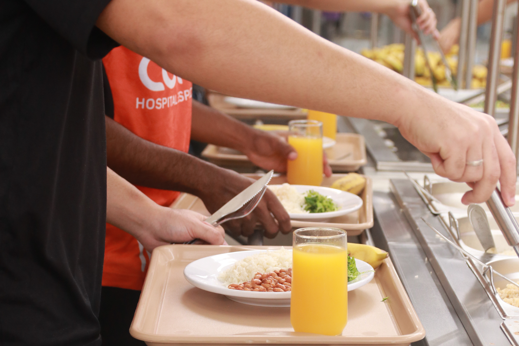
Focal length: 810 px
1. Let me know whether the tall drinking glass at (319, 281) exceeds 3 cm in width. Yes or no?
yes
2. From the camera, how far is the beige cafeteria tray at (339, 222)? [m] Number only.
1.341
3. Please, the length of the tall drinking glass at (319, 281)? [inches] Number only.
4.8
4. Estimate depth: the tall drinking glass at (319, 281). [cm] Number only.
92.8
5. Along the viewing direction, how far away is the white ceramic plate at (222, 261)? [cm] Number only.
110.6
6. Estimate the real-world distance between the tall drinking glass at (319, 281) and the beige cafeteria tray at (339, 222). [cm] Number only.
42.0
